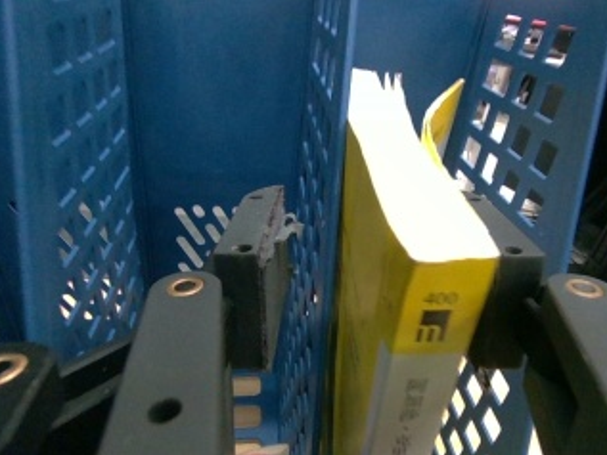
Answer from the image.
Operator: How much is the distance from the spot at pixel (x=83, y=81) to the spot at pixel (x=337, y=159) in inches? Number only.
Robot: 3.7
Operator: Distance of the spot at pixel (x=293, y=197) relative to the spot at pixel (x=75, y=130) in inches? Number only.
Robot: 4.5
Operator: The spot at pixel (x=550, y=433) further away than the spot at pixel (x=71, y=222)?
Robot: no
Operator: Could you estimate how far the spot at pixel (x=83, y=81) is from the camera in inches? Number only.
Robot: 5.6
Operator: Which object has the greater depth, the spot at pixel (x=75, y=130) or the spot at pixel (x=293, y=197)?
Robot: spot at pixel (x=293, y=197)
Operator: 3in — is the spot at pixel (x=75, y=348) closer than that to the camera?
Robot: no
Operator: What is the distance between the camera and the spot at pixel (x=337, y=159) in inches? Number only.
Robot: 4.4
